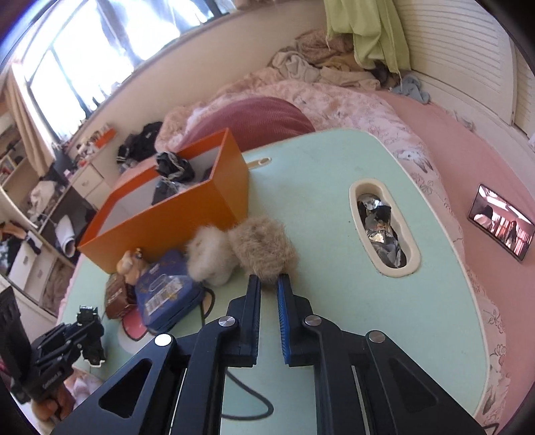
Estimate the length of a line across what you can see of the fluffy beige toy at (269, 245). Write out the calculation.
Actual size: about 3.5 cm
Edges: (239, 262), (286, 236)
Apparent size = sqrt((286 - 239)^2 + (262 - 236)^2) = 54 px
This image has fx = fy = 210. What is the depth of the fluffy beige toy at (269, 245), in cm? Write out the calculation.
Depth = focal length * actual size / apparent size = 210 * 3.5 / 54 = 13.6 cm
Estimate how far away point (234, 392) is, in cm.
10.3
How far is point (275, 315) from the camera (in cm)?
13.4
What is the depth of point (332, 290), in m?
0.13
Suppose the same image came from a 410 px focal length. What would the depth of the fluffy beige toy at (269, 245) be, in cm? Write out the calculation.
Depth = focal length * actual size / apparent size = 410 * 3.5 / 54 = 26.6 cm
